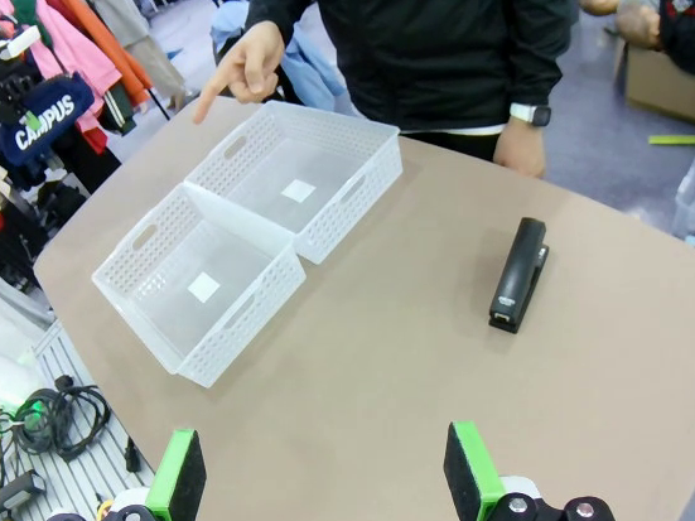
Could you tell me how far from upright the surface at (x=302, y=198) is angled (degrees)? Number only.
88
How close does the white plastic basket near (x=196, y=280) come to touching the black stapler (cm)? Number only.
23.3
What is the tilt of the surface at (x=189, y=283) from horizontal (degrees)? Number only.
1
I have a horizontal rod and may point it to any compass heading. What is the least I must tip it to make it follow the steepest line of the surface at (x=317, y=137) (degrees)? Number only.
76
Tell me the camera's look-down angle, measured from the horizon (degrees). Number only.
48
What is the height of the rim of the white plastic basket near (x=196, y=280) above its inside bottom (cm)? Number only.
7.2
